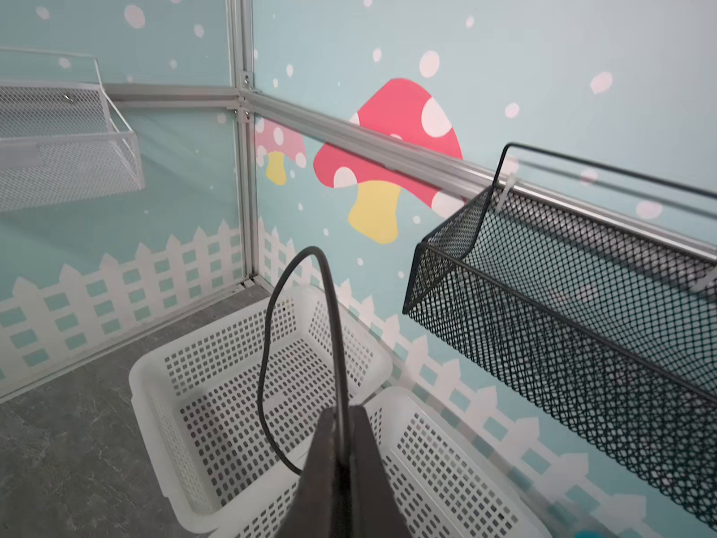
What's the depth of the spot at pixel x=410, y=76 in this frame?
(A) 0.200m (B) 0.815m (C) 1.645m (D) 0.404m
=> D
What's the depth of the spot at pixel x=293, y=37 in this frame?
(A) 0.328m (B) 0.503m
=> B
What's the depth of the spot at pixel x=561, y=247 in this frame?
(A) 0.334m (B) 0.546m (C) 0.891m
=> A
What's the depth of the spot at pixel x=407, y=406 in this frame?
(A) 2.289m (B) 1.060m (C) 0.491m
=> C
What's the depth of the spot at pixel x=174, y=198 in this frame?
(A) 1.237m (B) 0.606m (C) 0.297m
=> B
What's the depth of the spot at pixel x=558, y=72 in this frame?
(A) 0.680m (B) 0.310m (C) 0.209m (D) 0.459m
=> B
